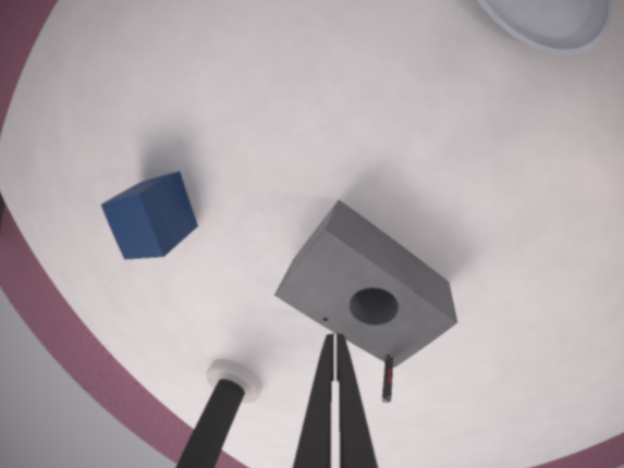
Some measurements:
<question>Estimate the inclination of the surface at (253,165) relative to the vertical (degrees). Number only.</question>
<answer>90</answer>
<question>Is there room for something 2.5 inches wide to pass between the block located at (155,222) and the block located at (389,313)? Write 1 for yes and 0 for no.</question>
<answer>1</answer>
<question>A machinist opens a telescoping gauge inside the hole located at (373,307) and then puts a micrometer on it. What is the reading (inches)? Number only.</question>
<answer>1.5</answer>
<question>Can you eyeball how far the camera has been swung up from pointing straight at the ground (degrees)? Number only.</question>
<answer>31</answer>
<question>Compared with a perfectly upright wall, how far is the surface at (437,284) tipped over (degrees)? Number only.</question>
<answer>0</answer>
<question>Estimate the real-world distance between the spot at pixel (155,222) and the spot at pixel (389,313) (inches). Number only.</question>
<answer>8.5</answer>
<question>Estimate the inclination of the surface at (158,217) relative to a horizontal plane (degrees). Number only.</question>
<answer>90</answer>
